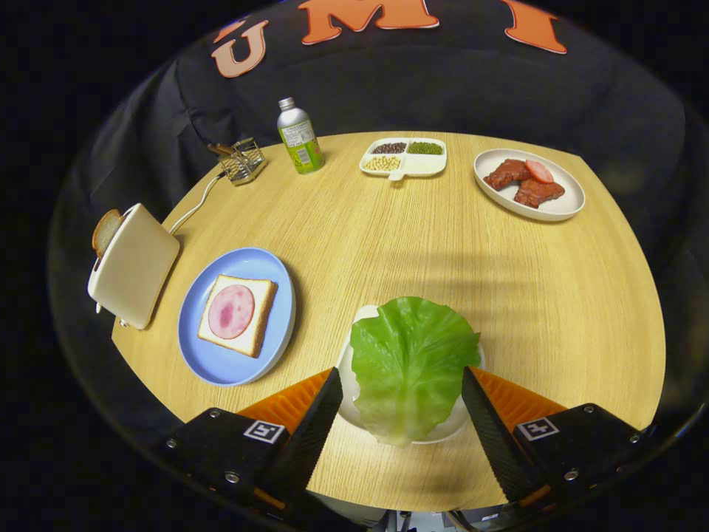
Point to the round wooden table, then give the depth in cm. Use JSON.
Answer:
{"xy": [550, 295], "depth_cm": 21.0}

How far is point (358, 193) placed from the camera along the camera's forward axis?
0.394m

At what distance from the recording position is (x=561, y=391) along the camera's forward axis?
0.471ft

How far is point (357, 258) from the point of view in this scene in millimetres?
312

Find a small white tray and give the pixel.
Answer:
[351,347]

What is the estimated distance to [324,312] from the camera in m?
0.276

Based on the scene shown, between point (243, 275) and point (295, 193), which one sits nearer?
point (243, 275)

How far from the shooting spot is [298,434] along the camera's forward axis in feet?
0.241

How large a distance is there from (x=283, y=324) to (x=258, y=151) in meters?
0.514

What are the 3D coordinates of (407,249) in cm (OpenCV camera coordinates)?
(6.6, -2.4, 30.0)

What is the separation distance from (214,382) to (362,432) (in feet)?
0.578

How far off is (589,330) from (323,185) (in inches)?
19.48

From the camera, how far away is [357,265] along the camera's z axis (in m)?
0.305

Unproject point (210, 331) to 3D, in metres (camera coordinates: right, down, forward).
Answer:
(-0.193, 0.092, 0.266)

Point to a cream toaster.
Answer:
(136, 266)

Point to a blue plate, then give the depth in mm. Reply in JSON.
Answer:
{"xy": [218, 362], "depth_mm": 254}

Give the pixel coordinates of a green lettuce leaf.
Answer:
(410,366)

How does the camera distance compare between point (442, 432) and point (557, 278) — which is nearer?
point (442, 432)

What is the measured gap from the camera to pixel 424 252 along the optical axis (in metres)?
0.292

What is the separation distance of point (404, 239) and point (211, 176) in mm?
721

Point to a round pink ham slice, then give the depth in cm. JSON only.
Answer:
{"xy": [230, 311], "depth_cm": 27.3}

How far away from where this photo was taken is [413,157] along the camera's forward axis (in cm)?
39.9

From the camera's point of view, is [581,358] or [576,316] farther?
[576,316]
